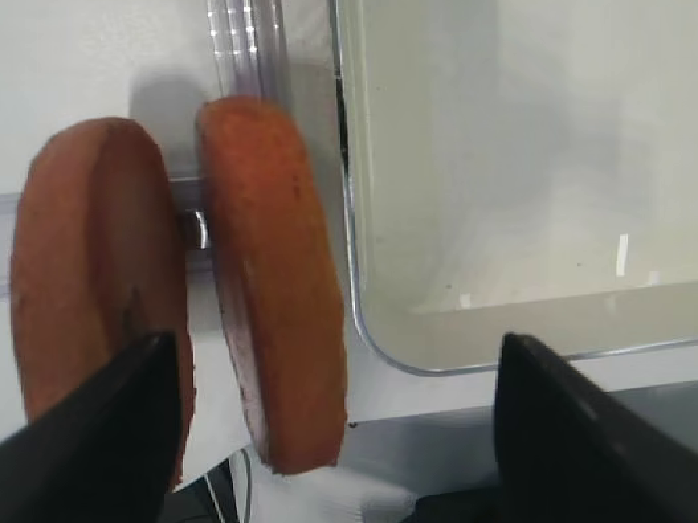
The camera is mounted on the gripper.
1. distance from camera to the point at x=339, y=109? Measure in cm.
Depth: 20.1 cm.
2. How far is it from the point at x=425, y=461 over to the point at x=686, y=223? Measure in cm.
Around 36.1 cm, point to point.
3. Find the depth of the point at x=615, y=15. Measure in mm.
Close to 199 mm.
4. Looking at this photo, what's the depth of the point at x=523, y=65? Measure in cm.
Looks like 20.3 cm.
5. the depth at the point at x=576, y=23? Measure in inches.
It's roughly 7.8 in from the lens.
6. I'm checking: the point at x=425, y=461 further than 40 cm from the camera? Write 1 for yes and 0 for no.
1
